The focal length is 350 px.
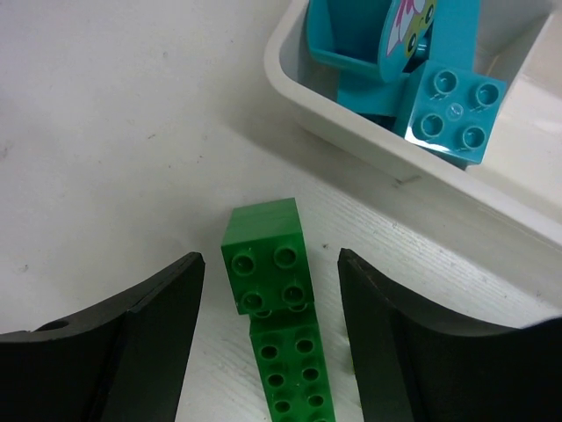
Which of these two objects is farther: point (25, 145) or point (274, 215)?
point (25, 145)

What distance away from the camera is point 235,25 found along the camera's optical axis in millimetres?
186

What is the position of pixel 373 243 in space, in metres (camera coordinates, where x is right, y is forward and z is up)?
(0.048, 0.181, -0.015)

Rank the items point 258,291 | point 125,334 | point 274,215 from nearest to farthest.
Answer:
point 125,334, point 258,291, point 274,215

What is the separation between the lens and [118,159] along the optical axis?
186 mm

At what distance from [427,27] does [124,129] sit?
0.156 meters

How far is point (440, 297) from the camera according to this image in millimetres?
180

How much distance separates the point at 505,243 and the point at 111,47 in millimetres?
235

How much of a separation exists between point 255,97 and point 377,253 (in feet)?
0.344

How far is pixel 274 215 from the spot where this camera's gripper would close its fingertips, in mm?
19

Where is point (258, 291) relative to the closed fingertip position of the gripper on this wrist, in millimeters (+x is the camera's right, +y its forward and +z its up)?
(-4, -17, -10)

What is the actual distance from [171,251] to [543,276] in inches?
7.67

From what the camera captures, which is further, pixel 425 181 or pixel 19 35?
pixel 19 35

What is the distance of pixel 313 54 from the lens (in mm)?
136

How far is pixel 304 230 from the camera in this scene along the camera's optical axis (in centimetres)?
18.3

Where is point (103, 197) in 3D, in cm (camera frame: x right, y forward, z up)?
(-9.7, 18.6, 0.9)

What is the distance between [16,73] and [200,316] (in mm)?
168

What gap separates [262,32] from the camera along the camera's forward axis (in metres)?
0.185

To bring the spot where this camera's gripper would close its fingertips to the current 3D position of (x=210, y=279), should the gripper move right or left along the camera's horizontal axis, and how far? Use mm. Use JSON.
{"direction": "left", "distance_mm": 33}

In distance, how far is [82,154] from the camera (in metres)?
0.187

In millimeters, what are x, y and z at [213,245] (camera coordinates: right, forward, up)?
(-36, 184, -17)

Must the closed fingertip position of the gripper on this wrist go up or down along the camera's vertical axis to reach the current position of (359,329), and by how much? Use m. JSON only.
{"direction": "down", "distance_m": 0.019}

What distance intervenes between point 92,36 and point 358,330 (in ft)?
0.662

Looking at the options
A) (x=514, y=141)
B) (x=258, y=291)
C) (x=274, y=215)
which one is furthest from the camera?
(x=514, y=141)

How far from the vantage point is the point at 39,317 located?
0.186m

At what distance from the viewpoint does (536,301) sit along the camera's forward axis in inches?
7.00

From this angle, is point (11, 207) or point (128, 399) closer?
point (128, 399)
